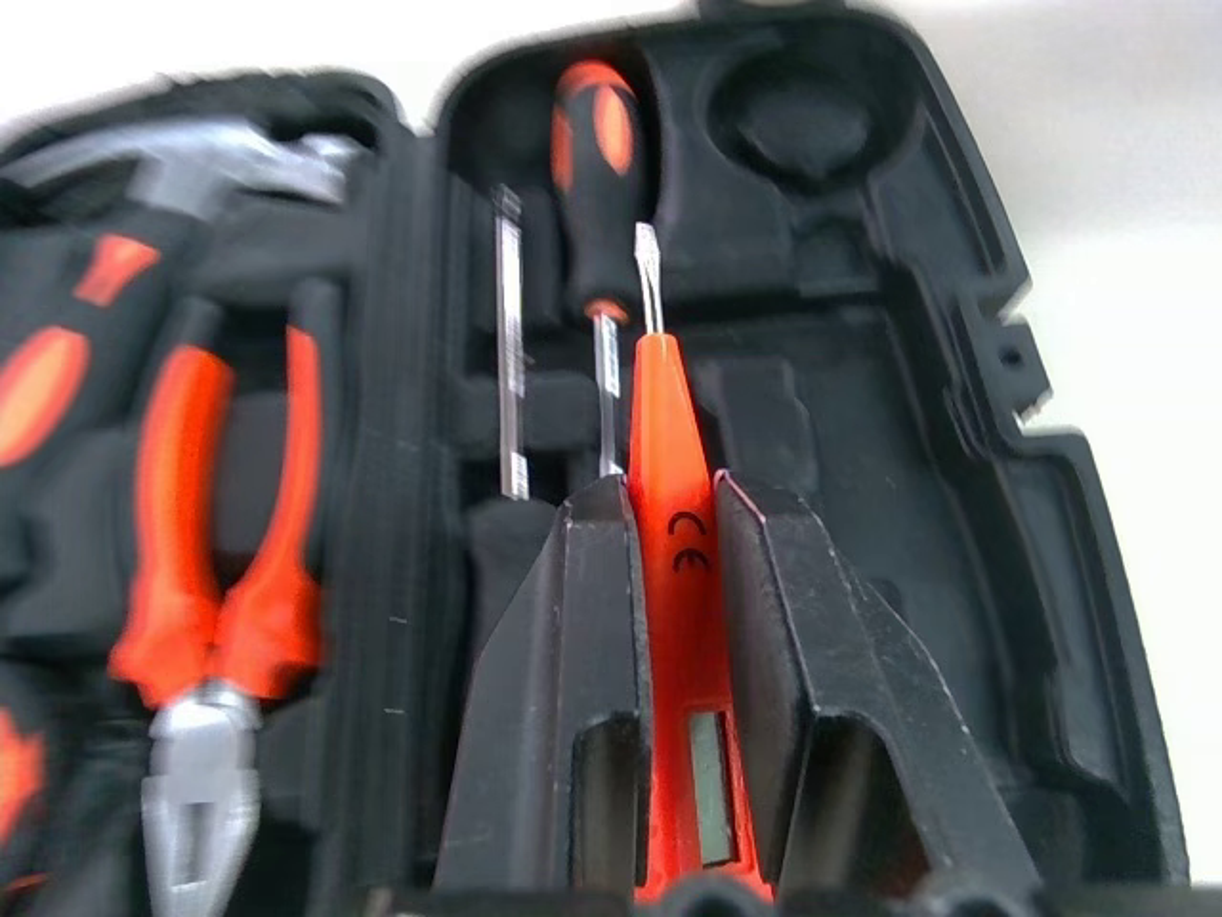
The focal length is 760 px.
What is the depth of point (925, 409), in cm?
18.0
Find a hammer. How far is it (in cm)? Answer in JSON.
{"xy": [69, 377], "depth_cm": 18.8}
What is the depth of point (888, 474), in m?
0.175
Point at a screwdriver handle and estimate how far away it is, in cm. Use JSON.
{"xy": [596, 115], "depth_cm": 20.9}
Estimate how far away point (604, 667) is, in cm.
6.2
